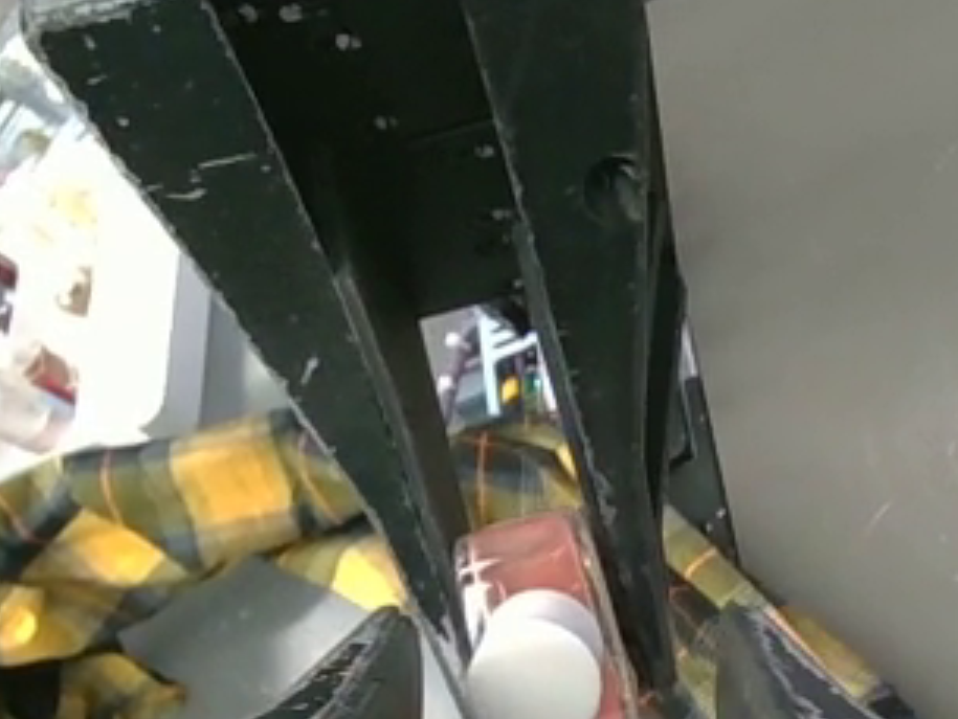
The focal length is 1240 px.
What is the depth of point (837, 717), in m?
0.108
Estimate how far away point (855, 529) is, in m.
0.601
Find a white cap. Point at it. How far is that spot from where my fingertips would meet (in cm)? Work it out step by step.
Where the fingertips would meet: at (568, 633), depth ≈ 14.9 cm
White cap: at (532, 673), depth ≈ 16.3 cm
Forward = object depth - fingertip depth = 16.3 - 14.9 = 1.4 cm
Right of the fingertips ≈ -0.5 cm
Down from the fingertips ≈ 0.7 cm
Straight-line distance = sqrt(forward^2 + right^2 + down^2) = sqrt(1.4^2 + (-0.5)^2 + 0.7^2) = 1.6 cm
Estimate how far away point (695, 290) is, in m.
0.699
